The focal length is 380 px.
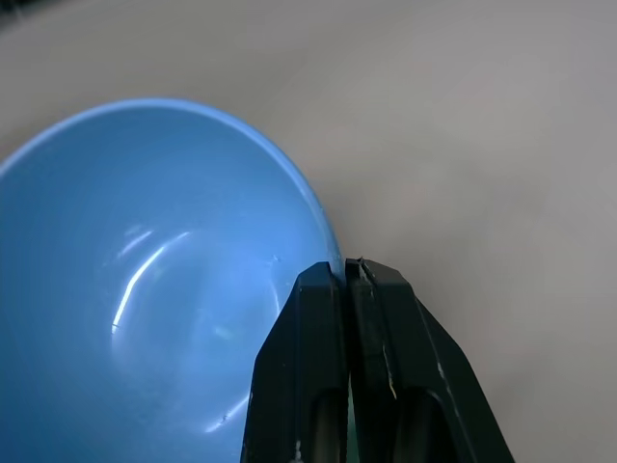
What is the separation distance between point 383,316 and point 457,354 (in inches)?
0.54

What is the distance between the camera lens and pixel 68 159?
0.398 ft

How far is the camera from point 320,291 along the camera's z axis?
0.074 metres

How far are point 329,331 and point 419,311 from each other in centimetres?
1.7

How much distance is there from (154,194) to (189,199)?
1.3 centimetres

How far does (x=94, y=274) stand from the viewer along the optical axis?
0.480 ft

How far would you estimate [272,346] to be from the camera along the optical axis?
0.214ft

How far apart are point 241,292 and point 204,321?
0.018 m

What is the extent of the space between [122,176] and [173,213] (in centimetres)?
2.2

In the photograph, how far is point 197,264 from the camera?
14.6 centimetres

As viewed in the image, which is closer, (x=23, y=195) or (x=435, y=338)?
(x=435, y=338)

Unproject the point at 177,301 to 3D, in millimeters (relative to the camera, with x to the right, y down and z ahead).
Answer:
(-48, 27, 145)

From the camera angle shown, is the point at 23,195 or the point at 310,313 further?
the point at 23,195

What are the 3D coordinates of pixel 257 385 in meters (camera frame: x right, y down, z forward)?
(-0.007, 0.025, 0.061)

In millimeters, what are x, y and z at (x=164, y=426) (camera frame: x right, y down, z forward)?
(-50, 70, 134)

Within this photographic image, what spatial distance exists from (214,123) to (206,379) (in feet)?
0.298

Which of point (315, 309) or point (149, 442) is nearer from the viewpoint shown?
point (315, 309)

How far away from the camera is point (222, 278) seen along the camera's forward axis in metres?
0.143

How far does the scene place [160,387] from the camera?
14.0 centimetres

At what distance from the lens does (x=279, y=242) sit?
0.131m

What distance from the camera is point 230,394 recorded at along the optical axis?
13.5 cm
